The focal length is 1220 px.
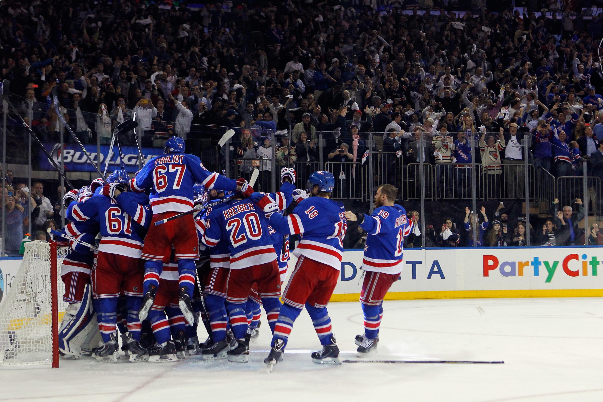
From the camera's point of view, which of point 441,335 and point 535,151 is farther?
point 535,151

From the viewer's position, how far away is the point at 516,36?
28266 mm

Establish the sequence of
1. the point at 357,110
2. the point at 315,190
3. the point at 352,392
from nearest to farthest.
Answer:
the point at 352,392, the point at 315,190, the point at 357,110

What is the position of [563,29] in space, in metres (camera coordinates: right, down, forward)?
(6.27, -4.10, 29.19)

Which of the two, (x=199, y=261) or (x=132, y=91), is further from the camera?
(x=132, y=91)

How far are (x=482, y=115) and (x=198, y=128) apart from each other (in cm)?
864

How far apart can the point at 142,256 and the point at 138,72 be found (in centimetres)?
1183

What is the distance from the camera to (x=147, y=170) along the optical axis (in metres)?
9.53

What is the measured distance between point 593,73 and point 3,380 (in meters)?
20.8

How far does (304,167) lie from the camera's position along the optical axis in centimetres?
1636

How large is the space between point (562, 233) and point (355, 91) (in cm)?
611

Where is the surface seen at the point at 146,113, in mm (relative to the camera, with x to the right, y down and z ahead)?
(-2280, -1281, 17937)

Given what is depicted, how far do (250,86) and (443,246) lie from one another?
6.01 metres

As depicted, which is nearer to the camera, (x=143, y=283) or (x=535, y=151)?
(x=143, y=283)

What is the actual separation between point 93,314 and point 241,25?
16367 millimetres

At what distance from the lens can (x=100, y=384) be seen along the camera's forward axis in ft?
25.0

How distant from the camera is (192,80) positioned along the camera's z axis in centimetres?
2162

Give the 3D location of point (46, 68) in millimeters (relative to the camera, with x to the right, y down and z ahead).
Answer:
(-4024, -2083, 19234)

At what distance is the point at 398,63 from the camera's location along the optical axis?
2553cm

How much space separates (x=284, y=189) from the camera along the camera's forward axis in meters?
9.67

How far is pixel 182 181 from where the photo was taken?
941 centimetres

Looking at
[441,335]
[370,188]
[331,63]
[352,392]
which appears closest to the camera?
[352,392]

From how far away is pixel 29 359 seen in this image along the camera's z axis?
9.11 metres
